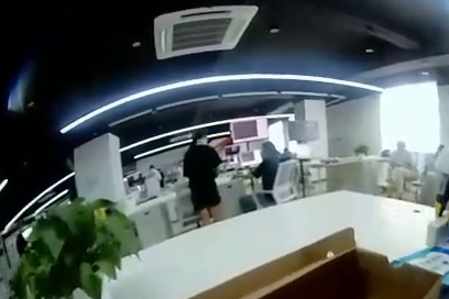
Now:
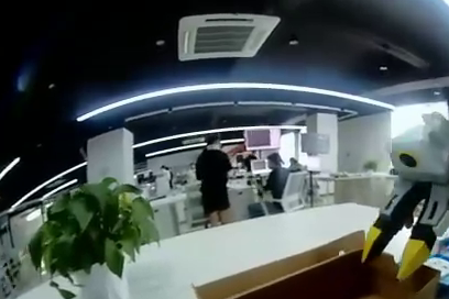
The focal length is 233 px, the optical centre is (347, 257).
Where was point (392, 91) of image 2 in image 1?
[379, 73]
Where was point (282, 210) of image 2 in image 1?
[274, 202]
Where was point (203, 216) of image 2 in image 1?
[193, 213]
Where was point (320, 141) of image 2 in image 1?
[309, 128]
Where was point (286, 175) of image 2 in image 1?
[276, 164]
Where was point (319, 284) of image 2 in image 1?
[307, 294]
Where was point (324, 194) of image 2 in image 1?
[316, 180]
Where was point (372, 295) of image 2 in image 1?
out of view
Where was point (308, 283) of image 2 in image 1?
[295, 295]
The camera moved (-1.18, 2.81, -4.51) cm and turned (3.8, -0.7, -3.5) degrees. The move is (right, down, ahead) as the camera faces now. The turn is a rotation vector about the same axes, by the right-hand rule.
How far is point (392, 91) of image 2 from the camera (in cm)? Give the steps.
Match in image 1: (379, 73)
Lens distortion: too large to triangulate
Depth ~ 395.7 cm
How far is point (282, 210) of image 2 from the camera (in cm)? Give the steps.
Match in image 1: (274, 202)
Lens distortion: small
Corrected for the turn = (274, 202) rotated by (-3.8, 0.7, 3.5) degrees = (281, 214)
Shift in y = 214 - 210 = 4 px, too small to triangulate
Depth ~ 279.6 cm
